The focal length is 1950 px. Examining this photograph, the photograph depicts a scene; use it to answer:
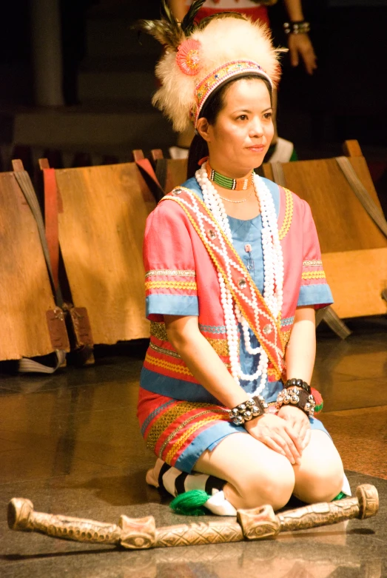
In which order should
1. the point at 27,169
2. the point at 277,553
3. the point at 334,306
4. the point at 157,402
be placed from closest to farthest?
the point at 277,553 → the point at 157,402 → the point at 334,306 → the point at 27,169

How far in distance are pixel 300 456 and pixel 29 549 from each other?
2.38 feet

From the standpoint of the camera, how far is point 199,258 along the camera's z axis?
4.84 m

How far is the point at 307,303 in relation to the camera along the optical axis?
16.7 feet

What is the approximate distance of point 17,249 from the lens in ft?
26.0

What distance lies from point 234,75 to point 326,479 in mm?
1028

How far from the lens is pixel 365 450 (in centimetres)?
563

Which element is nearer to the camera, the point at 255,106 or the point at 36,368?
the point at 255,106

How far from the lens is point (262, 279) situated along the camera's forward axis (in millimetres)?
4988

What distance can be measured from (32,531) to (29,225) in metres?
3.98

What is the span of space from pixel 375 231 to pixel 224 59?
428 centimetres

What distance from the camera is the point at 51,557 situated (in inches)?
162

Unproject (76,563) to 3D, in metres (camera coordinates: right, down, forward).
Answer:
(-0.24, 0.57, 4.06)

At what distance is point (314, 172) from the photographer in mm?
9078

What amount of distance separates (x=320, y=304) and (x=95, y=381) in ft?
8.15

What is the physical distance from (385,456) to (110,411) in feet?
4.67

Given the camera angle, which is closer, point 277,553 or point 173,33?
point 277,553

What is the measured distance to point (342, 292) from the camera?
8.83 metres

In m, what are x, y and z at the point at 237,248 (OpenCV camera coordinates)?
(0.11, -0.10, 4.97)

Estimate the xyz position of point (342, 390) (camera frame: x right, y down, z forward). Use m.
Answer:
(0.54, 0.37, 7.08)

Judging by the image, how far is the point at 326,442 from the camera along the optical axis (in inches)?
187

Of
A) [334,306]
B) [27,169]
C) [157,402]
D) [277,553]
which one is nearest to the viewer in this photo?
[277,553]

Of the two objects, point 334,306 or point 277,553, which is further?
point 334,306
